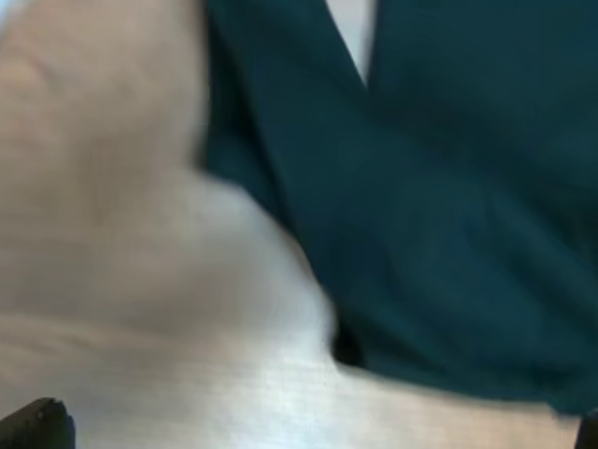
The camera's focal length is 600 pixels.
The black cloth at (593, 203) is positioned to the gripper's right.
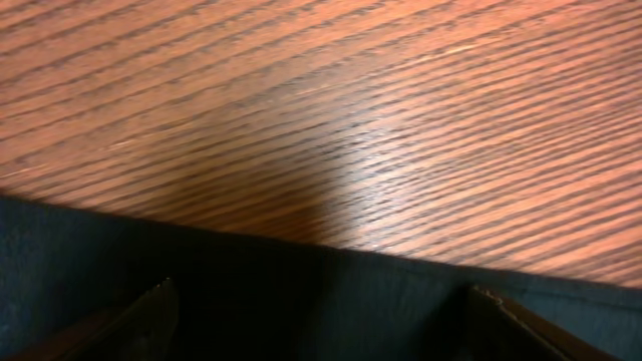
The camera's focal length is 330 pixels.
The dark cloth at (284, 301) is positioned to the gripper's left.
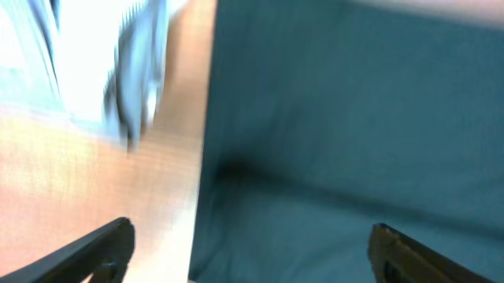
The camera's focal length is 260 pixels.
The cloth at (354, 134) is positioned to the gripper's right.
